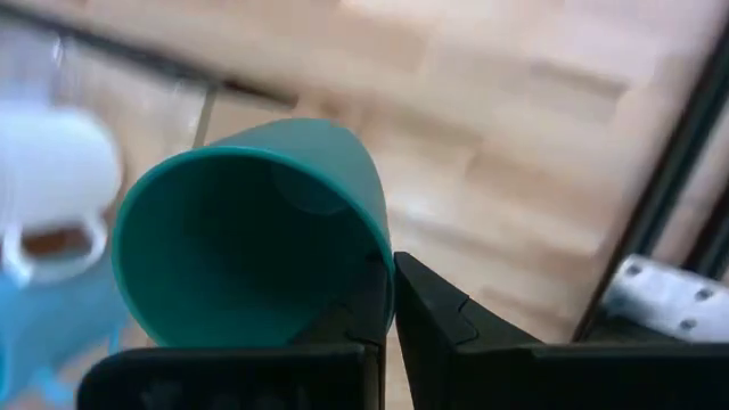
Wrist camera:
Input: Could you estimate how far the spot at <702, 289> is from the camera?
Output: Roughly 30.5 cm.
Input: I'm wondering how far the spot at <459, 223> is from the spot at <473, 109>.
Output: Roughly 11.2 cm.
Input: Work out how far the spot at <308, 195> is from the camera's viewpoint.
Output: Roughly 18.7 cm.
Input: So how far away from us is the spot at <459, 223> in this picture?
Output: Roughly 37.4 cm.
Input: Is it more than 48 cm from the camera to the spot at <447, 160>?
Output: No.
Input: I'm trying to figure out if the spot at <165, 88> or the spot at <473, 109> is closer to the camera. Which?
Output: The spot at <165, 88>.
Input: In this picture, how far from the camera is the spot at <383, 281>?
Output: Roughly 8.5 cm.
Input: how far away is the spot at <383, 281> from the spot at <308, 195>
Output: Roughly 11.0 cm.
